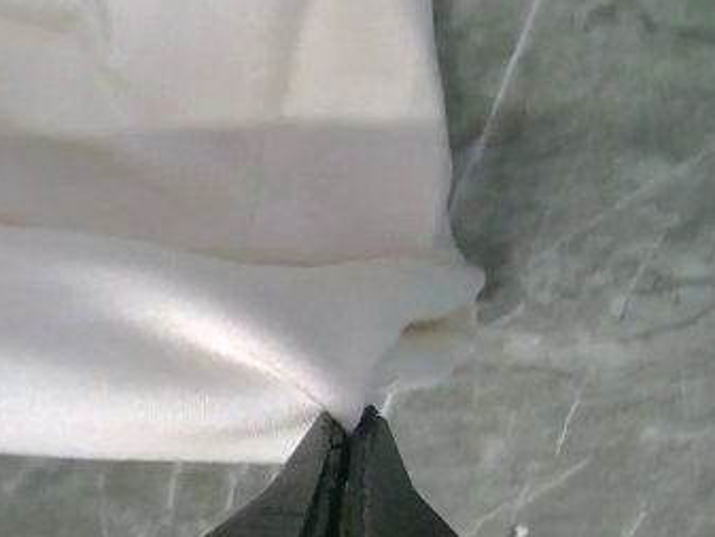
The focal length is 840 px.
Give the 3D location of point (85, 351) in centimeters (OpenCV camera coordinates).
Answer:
(-5.3, 1.6, 16.3)

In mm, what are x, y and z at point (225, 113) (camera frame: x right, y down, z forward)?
(-47, -55, 303)

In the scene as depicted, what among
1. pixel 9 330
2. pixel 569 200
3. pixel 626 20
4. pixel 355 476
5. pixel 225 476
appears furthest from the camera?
pixel 225 476

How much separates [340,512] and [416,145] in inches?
8.10

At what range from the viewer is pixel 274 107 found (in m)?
0.298

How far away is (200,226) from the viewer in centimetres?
31.9

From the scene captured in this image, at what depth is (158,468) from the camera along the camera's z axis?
0.399m

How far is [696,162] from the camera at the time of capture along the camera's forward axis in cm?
29.2

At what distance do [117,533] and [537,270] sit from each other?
25.8 cm

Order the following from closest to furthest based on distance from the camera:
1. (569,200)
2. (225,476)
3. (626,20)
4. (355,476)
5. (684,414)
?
(355,476) < (626,20) < (569,200) < (684,414) < (225,476)

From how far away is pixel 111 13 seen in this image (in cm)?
29.4

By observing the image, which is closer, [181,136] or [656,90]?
[656,90]

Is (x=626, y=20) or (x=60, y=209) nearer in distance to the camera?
(x=626, y=20)

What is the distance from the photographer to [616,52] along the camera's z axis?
0.922 ft

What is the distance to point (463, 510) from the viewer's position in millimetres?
381

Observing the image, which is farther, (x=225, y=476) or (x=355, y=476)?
(x=225, y=476)

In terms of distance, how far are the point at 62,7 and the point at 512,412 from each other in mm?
232

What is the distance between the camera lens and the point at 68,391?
0.543 feet

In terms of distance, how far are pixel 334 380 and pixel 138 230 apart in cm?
20.3

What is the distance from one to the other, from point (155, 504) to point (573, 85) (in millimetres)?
278

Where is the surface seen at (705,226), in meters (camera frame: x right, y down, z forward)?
(0.127, -0.015, 0.302)

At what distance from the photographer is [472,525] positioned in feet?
1.260

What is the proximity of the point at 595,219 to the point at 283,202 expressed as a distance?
115mm
